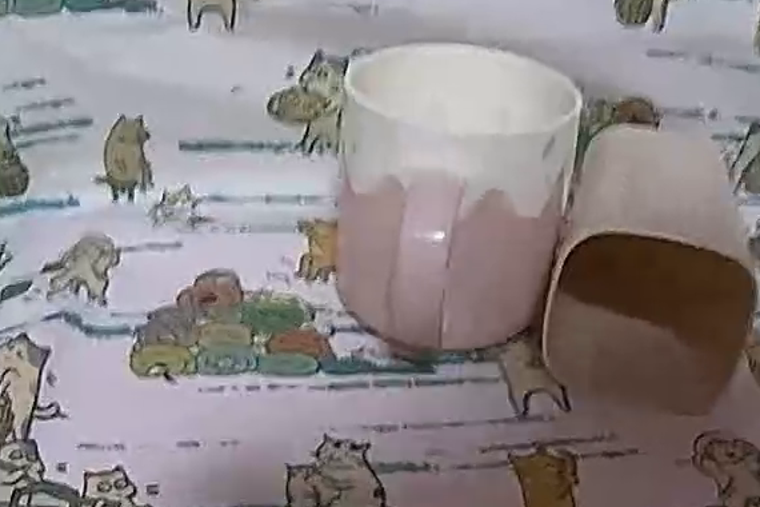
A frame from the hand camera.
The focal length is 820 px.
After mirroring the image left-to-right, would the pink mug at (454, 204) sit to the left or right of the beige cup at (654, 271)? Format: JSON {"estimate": "right"}
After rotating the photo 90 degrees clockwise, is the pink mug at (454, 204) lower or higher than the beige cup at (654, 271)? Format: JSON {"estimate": "higher"}
